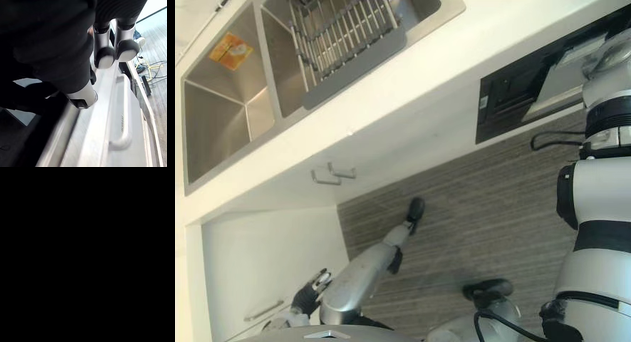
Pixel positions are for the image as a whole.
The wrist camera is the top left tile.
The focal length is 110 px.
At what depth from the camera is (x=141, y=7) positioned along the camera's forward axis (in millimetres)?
67

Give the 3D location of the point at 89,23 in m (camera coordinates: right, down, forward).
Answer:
(0.003, -0.031, 0.056)

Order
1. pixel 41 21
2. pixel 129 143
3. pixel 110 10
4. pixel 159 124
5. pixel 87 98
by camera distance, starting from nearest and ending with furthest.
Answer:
pixel 41 21 → pixel 110 10 → pixel 87 98 → pixel 129 143 → pixel 159 124

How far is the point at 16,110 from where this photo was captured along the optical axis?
8.8 cm

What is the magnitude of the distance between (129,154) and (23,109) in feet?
0.54

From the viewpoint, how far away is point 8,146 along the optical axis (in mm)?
98

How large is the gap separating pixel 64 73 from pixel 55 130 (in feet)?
0.20

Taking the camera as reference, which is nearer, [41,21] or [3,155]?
[41,21]

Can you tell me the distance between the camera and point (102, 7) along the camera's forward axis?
0.06 m

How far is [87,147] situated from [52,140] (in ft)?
0.10

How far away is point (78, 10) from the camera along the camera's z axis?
4.8 centimetres

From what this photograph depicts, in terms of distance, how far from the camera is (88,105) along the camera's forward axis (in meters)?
0.10

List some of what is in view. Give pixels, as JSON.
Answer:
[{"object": "long handle", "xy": [126, 118]}]

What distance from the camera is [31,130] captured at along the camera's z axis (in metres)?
0.09

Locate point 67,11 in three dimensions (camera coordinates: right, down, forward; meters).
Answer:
(-0.007, -0.030, 0.045)

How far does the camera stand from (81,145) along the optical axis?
92mm

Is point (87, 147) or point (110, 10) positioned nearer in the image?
point (110, 10)

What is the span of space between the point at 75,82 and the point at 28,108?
5.5 centimetres
